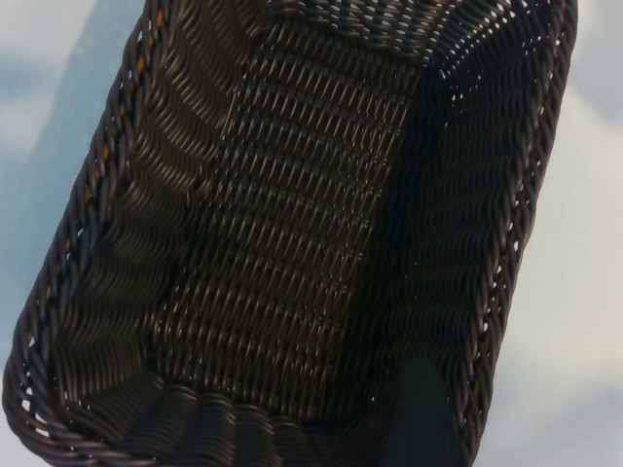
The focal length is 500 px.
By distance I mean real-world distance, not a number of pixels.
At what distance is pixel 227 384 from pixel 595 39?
328mm

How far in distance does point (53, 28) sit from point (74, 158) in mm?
74

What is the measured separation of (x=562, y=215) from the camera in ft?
1.09

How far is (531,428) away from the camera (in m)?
0.32

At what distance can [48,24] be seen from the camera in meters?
0.28

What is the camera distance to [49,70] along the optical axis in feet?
0.92

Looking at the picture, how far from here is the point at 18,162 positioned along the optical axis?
27.3cm

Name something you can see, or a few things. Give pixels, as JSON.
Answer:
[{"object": "basket", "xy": [293, 195]}]

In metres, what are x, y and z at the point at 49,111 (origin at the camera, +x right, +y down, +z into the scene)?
(-0.147, -0.060, 0.278)

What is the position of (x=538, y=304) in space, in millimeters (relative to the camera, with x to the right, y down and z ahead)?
(141, 53, 323)

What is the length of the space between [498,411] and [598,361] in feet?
0.24

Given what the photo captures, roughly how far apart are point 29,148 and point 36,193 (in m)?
0.03

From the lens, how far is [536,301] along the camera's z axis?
1.060ft

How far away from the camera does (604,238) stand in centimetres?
33.5

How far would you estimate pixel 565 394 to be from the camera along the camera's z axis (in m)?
0.32
